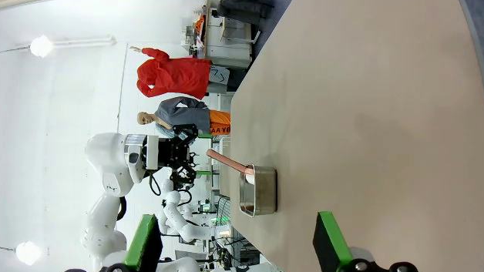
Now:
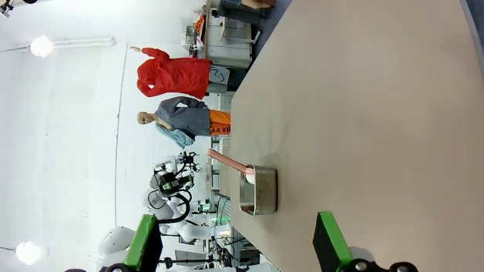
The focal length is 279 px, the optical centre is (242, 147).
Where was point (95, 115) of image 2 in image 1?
[95, 116]
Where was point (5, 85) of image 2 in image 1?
[5, 86]
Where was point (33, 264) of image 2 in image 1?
[33, 264]
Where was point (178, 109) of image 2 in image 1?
[178, 109]
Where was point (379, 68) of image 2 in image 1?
[379, 69]
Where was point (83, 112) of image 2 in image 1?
[83, 112]
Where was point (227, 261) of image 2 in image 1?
[227, 261]
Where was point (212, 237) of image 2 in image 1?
[212, 237]
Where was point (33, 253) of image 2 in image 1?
[33, 253]
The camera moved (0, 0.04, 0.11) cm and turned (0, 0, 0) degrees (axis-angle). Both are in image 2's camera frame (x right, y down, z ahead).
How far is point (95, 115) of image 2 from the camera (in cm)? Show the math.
Same point in image 1: (95, 116)
Lens distortion: too large to triangulate
Depth ≈ 439.5 cm
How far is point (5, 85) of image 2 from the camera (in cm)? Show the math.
Same point in image 1: (5, 86)
Lens distortion: too large to triangulate
Depth ≈ 382.2 cm
